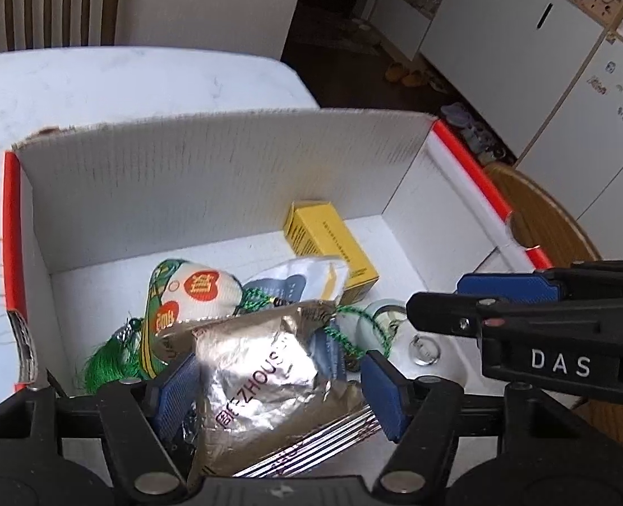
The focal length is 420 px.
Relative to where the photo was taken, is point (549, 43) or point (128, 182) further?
point (549, 43)

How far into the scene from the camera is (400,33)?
244.0 centimetres

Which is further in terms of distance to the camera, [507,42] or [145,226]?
[507,42]

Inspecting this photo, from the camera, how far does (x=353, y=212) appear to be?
349mm

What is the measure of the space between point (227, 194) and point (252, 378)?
139 mm

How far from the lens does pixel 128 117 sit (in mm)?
356

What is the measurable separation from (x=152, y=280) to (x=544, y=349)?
20.7 cm

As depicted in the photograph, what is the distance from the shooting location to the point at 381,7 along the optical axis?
2.532 meters

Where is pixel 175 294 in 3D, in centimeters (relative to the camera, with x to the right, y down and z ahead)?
(-7.3, 2.2, 21.6)

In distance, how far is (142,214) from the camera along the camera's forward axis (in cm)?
24.2

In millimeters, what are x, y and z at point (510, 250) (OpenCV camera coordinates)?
(130, -2, 253)

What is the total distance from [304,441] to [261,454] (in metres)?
0.019

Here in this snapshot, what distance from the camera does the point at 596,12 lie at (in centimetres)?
135.3

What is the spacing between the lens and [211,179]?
24.9 centimetres

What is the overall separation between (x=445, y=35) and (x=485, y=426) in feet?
8.125

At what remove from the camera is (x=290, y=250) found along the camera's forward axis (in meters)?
0.315

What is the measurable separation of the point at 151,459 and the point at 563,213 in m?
0.509

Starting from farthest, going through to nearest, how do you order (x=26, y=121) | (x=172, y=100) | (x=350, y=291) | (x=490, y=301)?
1. (x=172, y=100)
2. (x=26, y=121)
3. (x=350, y=291)
4. (x=490, y=301)

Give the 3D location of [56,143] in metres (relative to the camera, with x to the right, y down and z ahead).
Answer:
(-0.124, -0.055, 0.174)

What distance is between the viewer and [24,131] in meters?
0.309

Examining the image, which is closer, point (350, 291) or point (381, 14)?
point (350, 291)

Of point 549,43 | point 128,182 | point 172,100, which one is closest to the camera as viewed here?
point 128,182

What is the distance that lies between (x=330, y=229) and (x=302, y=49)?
226.9 cm
